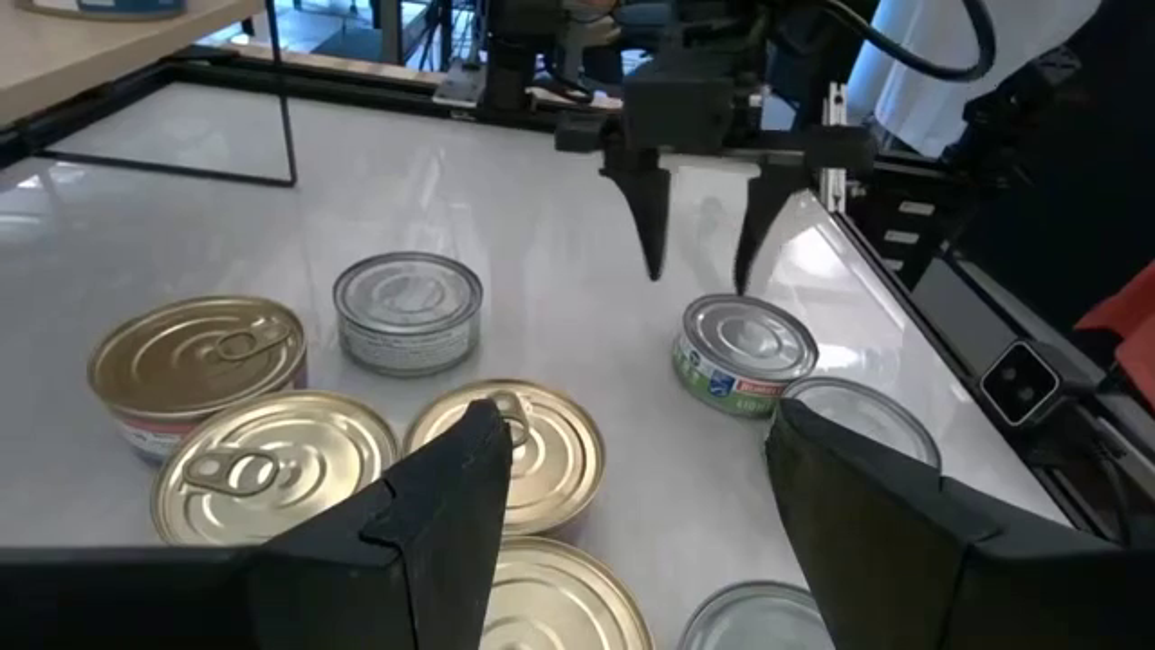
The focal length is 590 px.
What's the actual width across the silver-lidded tin near x=406, y=295? Answer in a sentence.
Width-wise, the silver-lidded tin near x=406, y=295 comes in at 7.7 cm.
Camera-wise, the gold lid near x=278, y=459 or the silver-lidded tin near x=406, y=295, which is closer? Answer in a sentence.
When the gold lid near x=278, y=459 and the silver-lidded tin near x=406, y=295 are compared by distance to the camera, the closer is the gold lid.
